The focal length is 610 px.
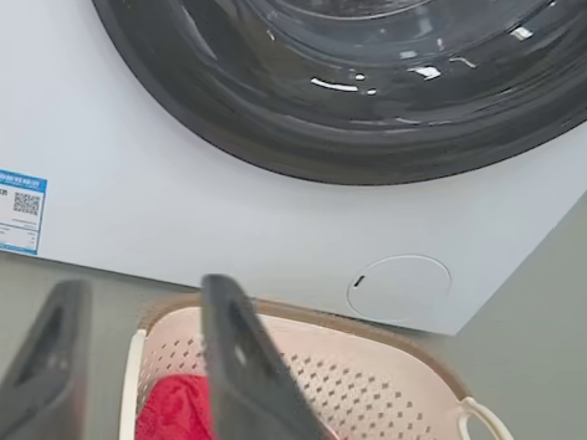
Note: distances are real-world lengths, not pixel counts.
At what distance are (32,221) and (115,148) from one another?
13.0cm

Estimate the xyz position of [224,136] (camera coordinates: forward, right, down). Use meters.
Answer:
(0.518, -0.060, -0.072)

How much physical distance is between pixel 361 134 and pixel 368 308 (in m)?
0.262

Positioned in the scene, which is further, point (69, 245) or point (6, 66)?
point (69, 245)

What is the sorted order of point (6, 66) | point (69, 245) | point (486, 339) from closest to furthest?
point (6, 66) < point (69, 245) < point (486, 339)

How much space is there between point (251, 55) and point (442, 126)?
0.170 metres

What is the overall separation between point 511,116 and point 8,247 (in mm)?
490

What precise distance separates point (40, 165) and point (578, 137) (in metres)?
0.488

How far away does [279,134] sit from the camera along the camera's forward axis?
52.1cm

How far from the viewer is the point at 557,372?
2.668 ft

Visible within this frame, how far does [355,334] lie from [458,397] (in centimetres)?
9.4

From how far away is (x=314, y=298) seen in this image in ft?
2.309

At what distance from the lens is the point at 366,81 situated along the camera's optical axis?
51.5cm

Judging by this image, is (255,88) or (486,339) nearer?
(255,88)

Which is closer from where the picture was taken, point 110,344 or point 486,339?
point 110,344

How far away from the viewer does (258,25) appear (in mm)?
475

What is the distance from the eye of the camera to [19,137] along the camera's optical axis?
0.512 metres

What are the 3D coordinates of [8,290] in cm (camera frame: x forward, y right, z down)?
(58.2, -29.3, 7.4)

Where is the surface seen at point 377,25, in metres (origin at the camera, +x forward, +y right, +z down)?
(0.509, 0.064, -0.157)

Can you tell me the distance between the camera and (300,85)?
0.504m

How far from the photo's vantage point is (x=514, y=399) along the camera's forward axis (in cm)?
75.0

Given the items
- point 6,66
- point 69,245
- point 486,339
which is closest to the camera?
point 6,66

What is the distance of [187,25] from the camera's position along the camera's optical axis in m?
0.452
